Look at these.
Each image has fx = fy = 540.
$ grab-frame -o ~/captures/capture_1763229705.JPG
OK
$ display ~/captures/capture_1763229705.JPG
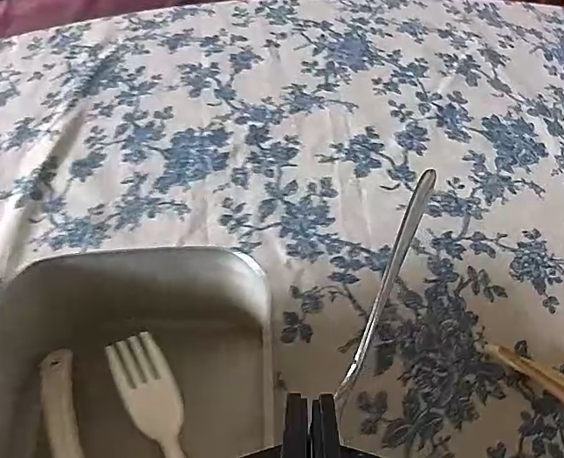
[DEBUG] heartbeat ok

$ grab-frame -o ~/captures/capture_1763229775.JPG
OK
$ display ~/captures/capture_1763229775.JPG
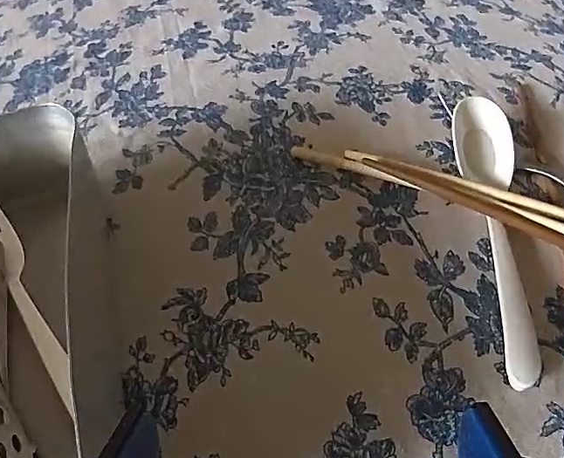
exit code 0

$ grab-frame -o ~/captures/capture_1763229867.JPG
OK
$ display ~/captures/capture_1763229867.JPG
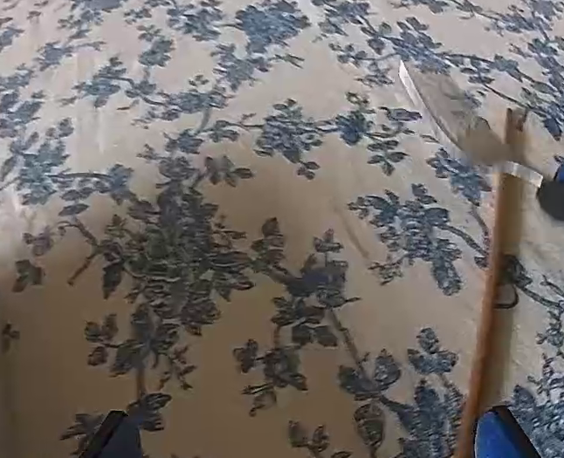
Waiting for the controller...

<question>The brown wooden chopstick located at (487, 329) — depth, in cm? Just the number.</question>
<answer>18.6</answer>
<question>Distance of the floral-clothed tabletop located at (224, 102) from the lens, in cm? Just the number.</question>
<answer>29.3</answer>
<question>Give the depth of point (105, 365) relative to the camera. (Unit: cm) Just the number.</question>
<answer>19.5</answer>
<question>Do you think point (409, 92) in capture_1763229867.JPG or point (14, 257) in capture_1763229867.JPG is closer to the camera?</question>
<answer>point (14, 257) in capture_1763229867.JPG</answer>
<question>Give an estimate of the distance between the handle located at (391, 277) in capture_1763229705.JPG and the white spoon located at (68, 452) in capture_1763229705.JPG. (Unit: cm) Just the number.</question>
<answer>17.9</answer>
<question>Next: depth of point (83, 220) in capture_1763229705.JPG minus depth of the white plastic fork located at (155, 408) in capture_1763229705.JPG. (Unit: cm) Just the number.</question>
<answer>10.0</answer>
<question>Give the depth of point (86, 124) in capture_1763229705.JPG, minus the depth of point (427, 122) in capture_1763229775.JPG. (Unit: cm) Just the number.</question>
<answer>12.0</answer>
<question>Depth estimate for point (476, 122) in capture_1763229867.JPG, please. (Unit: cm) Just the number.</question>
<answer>26.2</answer>
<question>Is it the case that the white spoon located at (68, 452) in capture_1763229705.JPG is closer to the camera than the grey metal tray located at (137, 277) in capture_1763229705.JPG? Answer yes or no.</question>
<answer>Yes</answer>
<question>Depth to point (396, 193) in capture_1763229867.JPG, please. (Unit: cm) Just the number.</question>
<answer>23.6</answer>
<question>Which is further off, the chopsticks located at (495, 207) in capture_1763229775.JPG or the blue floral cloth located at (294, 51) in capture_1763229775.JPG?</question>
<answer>blue floral cloth</answer>
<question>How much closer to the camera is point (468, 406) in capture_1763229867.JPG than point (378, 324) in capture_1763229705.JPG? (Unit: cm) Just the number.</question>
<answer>9.5</answer>
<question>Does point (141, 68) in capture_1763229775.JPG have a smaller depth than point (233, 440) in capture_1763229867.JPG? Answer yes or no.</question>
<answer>No</answer>
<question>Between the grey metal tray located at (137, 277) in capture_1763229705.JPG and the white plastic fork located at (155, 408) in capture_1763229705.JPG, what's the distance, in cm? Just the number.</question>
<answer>6.0</answer>
